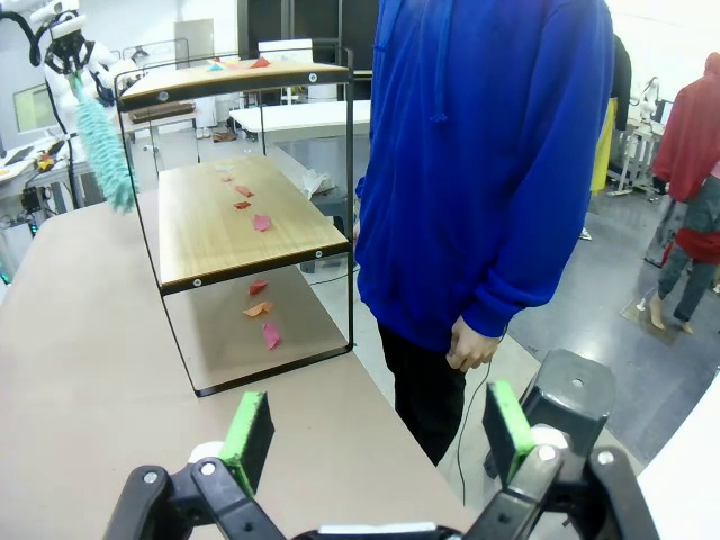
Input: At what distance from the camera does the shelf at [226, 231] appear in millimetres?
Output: 451 mm or so.
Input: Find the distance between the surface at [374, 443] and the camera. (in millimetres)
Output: 402 mm or so.
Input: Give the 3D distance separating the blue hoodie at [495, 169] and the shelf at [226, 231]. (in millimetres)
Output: Roughly 343 mm.
